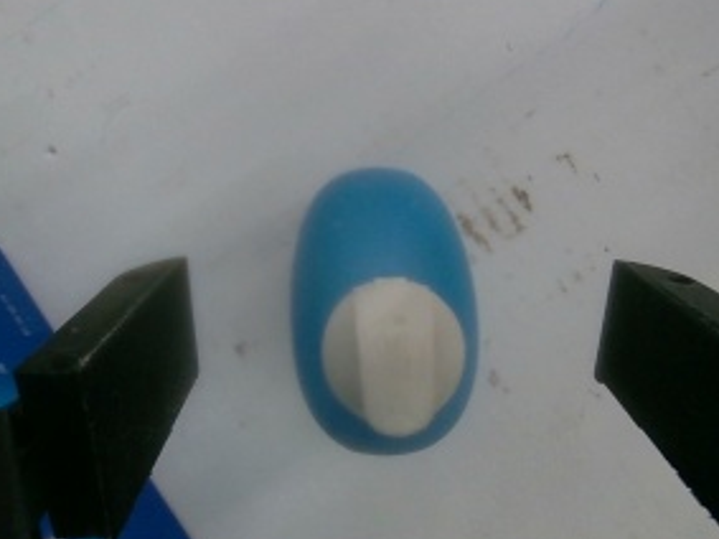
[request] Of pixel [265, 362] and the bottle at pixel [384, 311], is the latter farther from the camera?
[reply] No
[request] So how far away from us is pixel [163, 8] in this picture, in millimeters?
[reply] Estimated at 308 mm.
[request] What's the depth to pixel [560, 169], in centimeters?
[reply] That's 31.5 cm.
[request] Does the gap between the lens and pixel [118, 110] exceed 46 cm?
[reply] No
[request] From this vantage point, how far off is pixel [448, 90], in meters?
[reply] About 0.313 m from the camera.
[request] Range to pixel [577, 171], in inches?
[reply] About 12.4 in from the camera.
